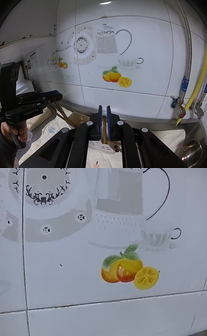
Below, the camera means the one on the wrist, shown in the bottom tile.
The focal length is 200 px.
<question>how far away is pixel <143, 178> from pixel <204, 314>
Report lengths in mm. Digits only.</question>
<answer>322</answer>
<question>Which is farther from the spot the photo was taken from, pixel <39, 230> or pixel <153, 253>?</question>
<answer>pixel <153, 253></answer>
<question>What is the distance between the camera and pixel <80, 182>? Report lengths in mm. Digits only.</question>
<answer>223</answer>
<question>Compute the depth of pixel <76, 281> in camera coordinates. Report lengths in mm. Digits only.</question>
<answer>251</answer>
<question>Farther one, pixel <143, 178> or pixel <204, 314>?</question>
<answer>pixel <204, 314></answer>
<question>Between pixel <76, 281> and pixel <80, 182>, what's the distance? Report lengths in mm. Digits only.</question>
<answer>124</answer>
